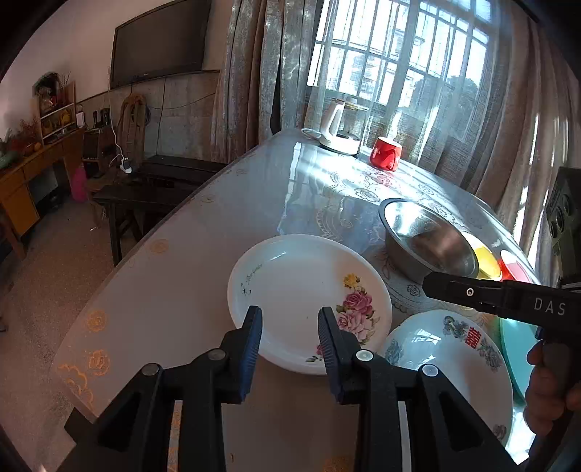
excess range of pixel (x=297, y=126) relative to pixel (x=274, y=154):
45.9cm.
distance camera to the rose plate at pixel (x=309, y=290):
22.8cm.
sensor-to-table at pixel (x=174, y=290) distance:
20.2cm.
